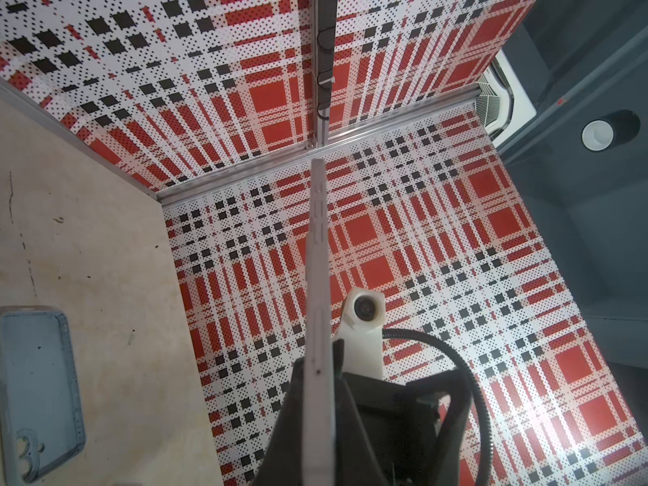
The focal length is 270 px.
Operator: Is it the case that the spot at <51, 438> is closer to the camera than the spot at <141, 35>?
(a) Yes (b) No
Robot: a
Operator: Is it the case that the spot at <3, 67> is closer to the camera than the light blue phone case seen at <36, 391>?
(a) No (b) Yes
Robot: a
Operator: For this image, determine the depth of the spot at <457, 181>.
(a) 17.7in (b) 5.9in (c) 10.2in (d) 30.6in
Robot: d
Operator: what is distance of the spot at <640, 440> to the camera
(a) 26.2in (b) 13.0in
Robot: a
Operator: Tell me how far into the scene the spot at <381, 134> sits, measured from the camera.
(a) 10.7in (b) 31.6in (c) 54.3in (d) 18.4in
Robot: b
Operator: If you stretched a string from the spot at <141, 35> straight to the light blue phone case seen at <36, 391>, how long would it be?
(a) 17.3in (b) 33.0in (c) 62.9in
Robot: a
Operator: Along the viewing direction, how far away is the spot at <522, 271>?
(a) 42.5in (b) 28.7in
Robot: b
